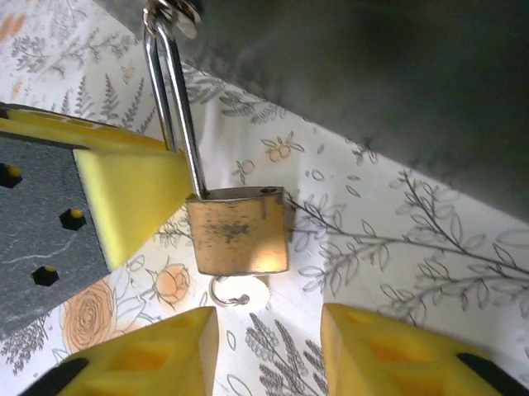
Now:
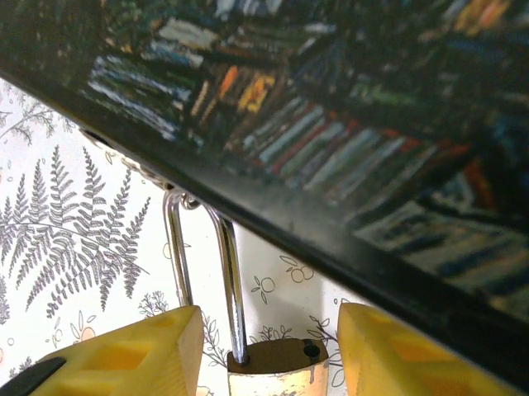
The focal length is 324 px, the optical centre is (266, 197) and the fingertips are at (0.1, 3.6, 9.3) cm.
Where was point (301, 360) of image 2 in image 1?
[254, 193]
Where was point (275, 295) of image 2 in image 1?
[253, 176]
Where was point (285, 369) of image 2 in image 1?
[237, 197]
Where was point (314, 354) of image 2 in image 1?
[269, 191]
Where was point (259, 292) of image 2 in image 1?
[239, 174]
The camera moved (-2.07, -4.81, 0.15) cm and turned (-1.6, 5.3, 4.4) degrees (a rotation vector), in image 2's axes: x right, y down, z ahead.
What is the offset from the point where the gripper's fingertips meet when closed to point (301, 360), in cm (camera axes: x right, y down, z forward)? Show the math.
Same point in image 1: (254, 193)
Lens distortion: small
Without the rotation = (254, 193) rotated by (1.6, -5.3, -4.4) degrees = (223, 186)
Parallax in y = 186 - 360 = -174 px
Pixels from centre = 186 - 197 = -11 px
Depth = (focal length * move down - pixels from centre * move ahead) / parallax = (324 * (-4.81) - (-11) * 0.15) / (-174) = (-1558.44 - (-1.65)) / (-174) = -1556.79 / (-174) = 8.9 cm
Right of the camera = (x - centre x) * depth / focal length = (301 - 266) * 8.9 / 324 = 1.0 cm
Down from the camera = (y - centre y) * depth / focal length = (360 - 197) * 8.9 / 324 = 4.5 cm
From the fingertips = (right, down, depth) - fingertips = (1.0, 4.5, 8.9) - (0.1, 3.6, 9.3) = (0.9, 0.9, -0.4) cm
Between the fingers? yes
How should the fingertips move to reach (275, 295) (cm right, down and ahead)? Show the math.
Same point in image 1: (253, 176)
Lens distortion: small
Without the rotation = (253, 176) rotated by (1.6, -5.3, -4.4) degrees = (221, 169)
Parallax in y = 169 - 295 = -126 px
Pixels from centre = 169 - 197 = -28 px
Depth = (focal length * move down - pixels from centre * move ahead) / parallax = (324 * (-4.81) - (-28) * 0.15) / (-126) = (-1558.44 - (-4.2)) / (-126) = -1554.24 / (-126) = 12.3 cm
Right of the camera = (x - centre x) * depth / focal length = (275 - 266) * 12.3 / 324 = 0.3 cm
Down from the camera = (y - centre y) * depth / focal length = (295 - 197) * 12.3 / 324 = 3.7 cm
From the fingertips = (right, down, depth) - fingertips = (0.3, 3.7, 12.3) - (0.1, 3.6, 9.3) = (0.2, 0.1, 3.0) cm
Between the fingers? no
